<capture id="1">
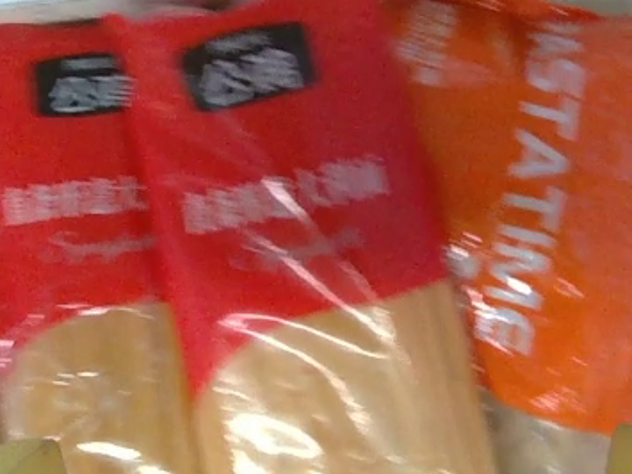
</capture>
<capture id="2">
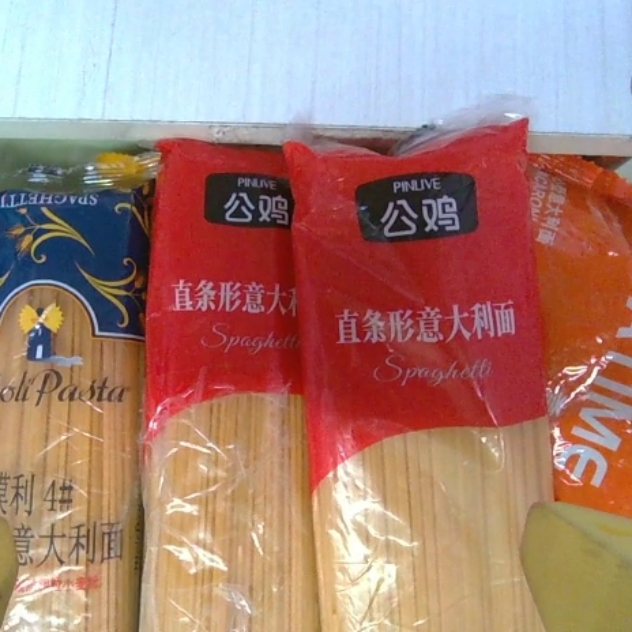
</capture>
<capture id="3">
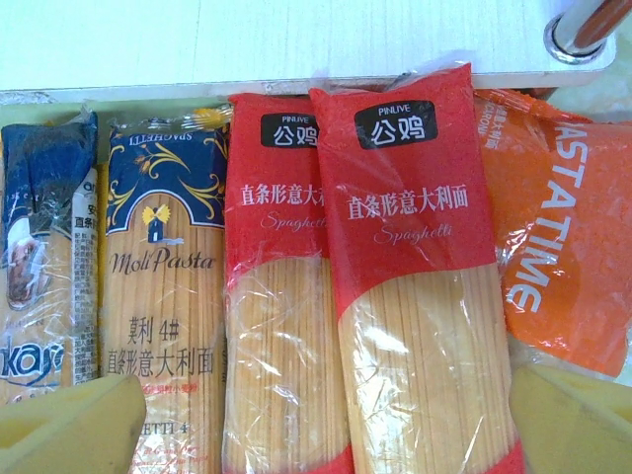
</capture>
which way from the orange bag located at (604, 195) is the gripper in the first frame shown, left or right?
left

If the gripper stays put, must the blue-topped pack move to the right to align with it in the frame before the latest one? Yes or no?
yes

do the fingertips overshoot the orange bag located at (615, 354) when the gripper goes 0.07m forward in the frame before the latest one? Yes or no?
no

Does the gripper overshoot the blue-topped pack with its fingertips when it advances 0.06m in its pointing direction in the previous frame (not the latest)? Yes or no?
no

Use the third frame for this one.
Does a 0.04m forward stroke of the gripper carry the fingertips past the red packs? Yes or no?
no

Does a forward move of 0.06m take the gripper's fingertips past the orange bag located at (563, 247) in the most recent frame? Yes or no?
no

